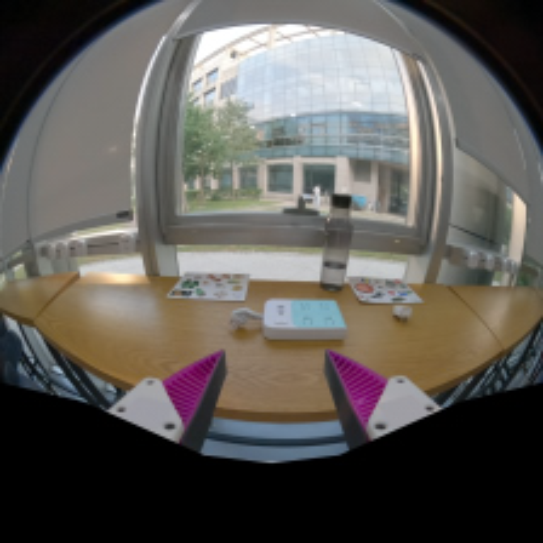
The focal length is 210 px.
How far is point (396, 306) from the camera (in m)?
0.436
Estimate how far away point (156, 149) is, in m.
0.500
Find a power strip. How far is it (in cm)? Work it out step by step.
Pixel: (306, 318)
Edge pixels: (263, 319), (343, 319)
Apparent size = 343 - 263 = 80 px
Physical size ≈ 15.3 cm
Distance = focal length × physical size / apparent size = 210 × 15.3 / 80 = 40.2 cm
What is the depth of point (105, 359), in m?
0.273
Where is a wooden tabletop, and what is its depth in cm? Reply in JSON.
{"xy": [146, 328], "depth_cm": 37.9}
